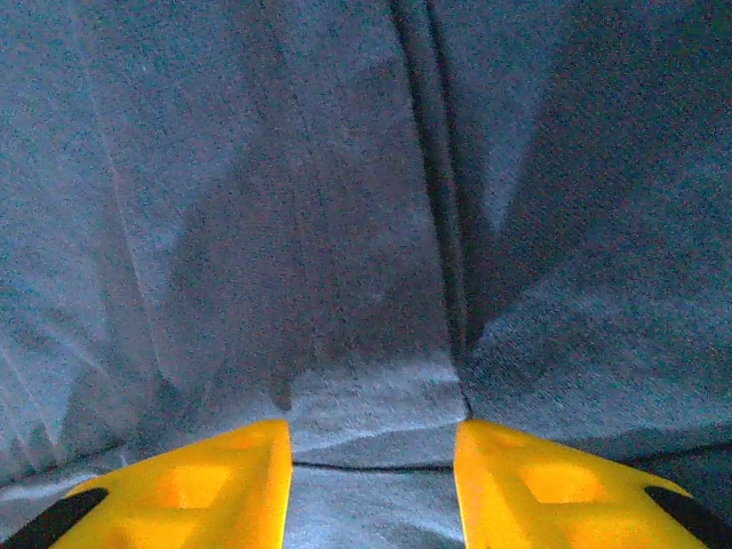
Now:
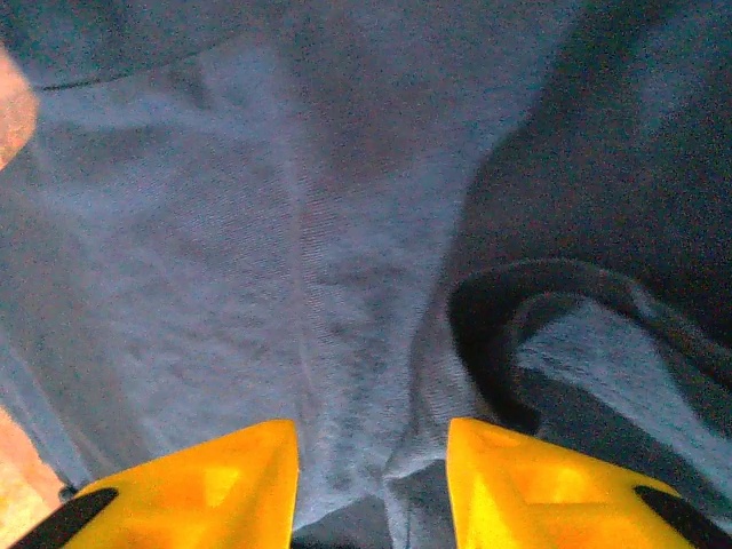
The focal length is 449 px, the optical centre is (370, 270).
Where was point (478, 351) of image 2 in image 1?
moved
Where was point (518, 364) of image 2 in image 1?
moved
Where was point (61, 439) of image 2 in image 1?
out of view
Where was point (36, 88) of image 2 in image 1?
out of view
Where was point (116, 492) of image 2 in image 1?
on the gripper
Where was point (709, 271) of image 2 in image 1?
moved
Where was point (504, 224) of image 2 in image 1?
moved
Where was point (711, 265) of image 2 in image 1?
moved
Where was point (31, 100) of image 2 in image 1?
out of view
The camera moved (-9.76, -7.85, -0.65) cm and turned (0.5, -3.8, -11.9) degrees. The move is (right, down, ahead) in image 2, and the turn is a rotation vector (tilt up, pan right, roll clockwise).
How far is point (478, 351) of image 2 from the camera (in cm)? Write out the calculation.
Same point in image 1: it moved, so can't triangulate
Depth by eye ≈ 9.9 cm
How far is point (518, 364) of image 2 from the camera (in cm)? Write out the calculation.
Same point in image 1: it moved, so can't triangulate
Depth by eye ≈ 9.6 cm
